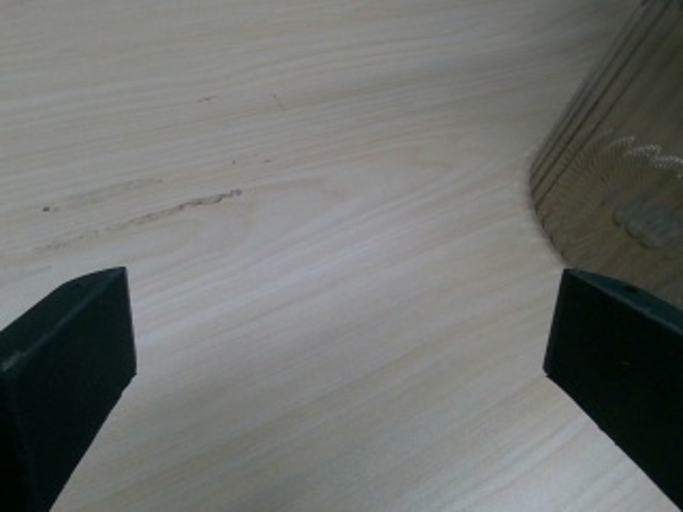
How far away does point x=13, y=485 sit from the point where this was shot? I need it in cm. About 5.8 cm
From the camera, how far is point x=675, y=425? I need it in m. About 0.074 m
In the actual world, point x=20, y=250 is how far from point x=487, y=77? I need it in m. About 0.344 m
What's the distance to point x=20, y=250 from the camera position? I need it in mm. About 205 mm
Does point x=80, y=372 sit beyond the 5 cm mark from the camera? Yes
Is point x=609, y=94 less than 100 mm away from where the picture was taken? No
